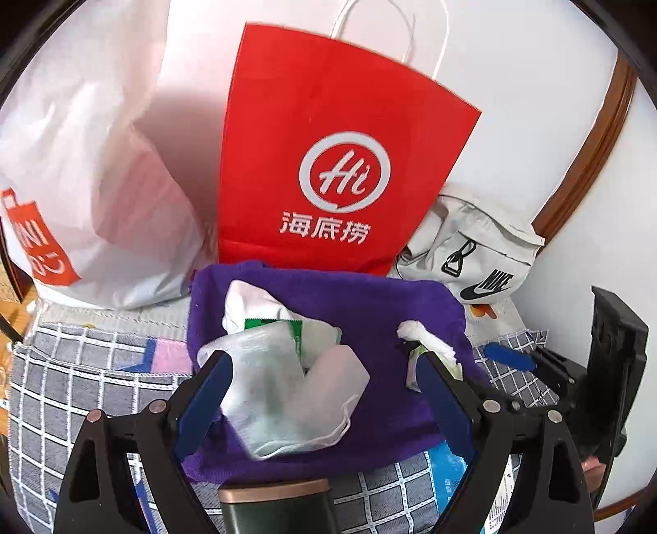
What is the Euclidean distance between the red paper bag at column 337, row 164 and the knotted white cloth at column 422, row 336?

About 22.2 cm.

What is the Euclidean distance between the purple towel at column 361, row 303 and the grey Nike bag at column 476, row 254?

About 19.2 cm.

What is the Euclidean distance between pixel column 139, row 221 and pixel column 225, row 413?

About 17.0 cm.

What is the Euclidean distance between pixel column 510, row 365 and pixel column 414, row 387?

About 11.2 cm.

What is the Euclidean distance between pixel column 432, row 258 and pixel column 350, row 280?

About 13.8 cm.

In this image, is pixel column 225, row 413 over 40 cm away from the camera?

No.

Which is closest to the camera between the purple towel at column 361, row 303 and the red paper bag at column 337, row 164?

The red paper bag.

